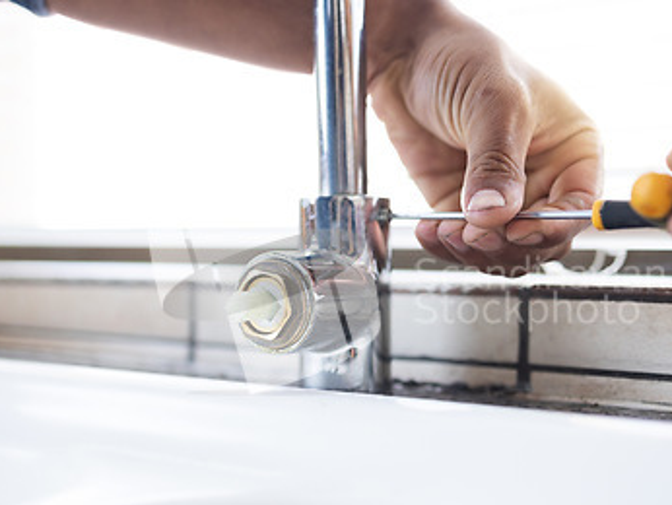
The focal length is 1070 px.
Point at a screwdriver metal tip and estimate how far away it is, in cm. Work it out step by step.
Position in the image: (517, 216)
Edges: (391, 216), (591, 214)
Span in the image = √((591 - 391)² + (216 - 214)²) = 200 px
Real span ≈ 9.0 cm
Depth = focal length · real span / span in the image = 1070 · 9.0 / 200 = 48.1 cm
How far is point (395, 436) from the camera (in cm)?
50.9
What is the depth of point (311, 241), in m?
0.529
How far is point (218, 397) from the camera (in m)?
0.555
